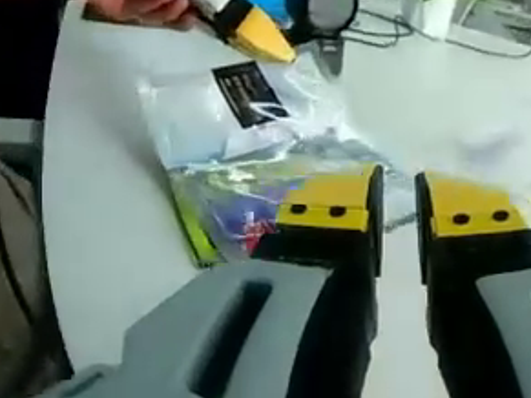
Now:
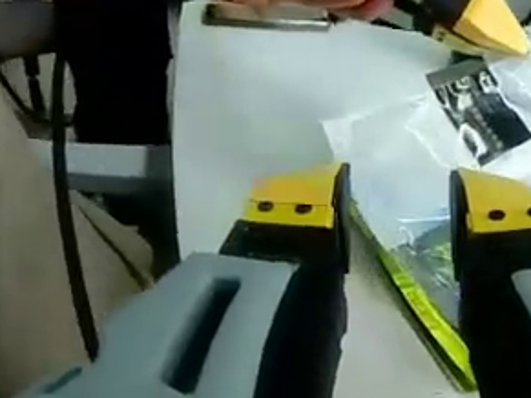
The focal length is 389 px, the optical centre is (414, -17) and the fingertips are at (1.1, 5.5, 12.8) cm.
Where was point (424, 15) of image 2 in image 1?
[218, 29]
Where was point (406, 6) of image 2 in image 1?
[207, 21]
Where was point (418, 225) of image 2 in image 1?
[198, 164]
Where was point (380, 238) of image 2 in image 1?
[171, 172]
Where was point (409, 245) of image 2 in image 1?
[190, 176]
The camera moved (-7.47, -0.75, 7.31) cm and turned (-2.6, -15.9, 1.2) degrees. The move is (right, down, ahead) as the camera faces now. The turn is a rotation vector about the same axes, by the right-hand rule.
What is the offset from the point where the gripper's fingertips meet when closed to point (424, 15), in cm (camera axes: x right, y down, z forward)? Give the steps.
In image 1: (218, 29)
Lens distortion: too large to triangulate
Estimated depth ≈ 22.9 cm
Right of the camera = (x - centre x) * depth / focal length = (424 - 414) * 22.9 / 389 = 0.6 cm
Down from the camera = (y - centre y) * depth / focal length = (15 - (-17)) * 22.9 / 389 = 1.9 cm
Offset = (right, down, depth) - fingertips = (0.6, 1.9, 22.9) - (1.1, 5.5, 12.8) = (-0.5, -3.6, 10.1) cm
If I closed now, would that point be between the fingertips? no
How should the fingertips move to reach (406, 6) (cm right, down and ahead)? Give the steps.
In image 1: (207, 21)
Lens distortion: too large to triangulate
Estimated depth ≈ 22.8 cm
Right of the camera = (x - centre x) * depth / focal length = (406 - 414) * 22.8 / 389 = -0.5 cm
Down from the camera = (y - centre y) * depth / focal length = (6 - (-17)) * 22.8 / 389 = 1.3 cm
Offset = (right, down, depth) - fingertips = (-0.5, 1.3, 22.8) - (1.1, 5.5, 12.8) = (-1.6, -4.2, 10.0) cm
If I closed now, would that point be between the fingertips? no
